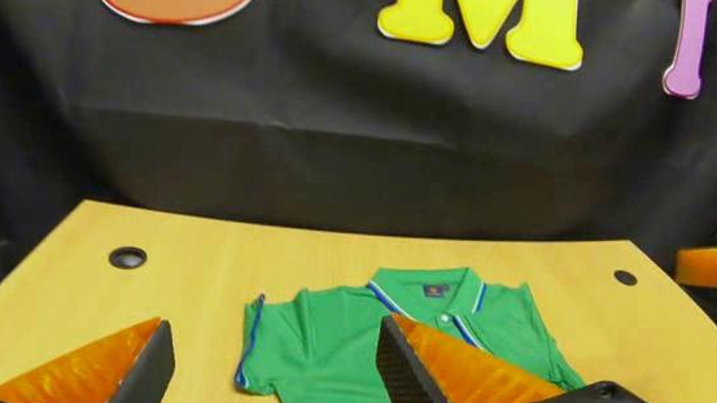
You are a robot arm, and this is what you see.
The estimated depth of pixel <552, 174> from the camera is 659 millimetres.
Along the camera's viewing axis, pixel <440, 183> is 640 millimetres out.
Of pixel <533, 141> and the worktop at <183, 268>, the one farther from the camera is pixel <533, 141>.
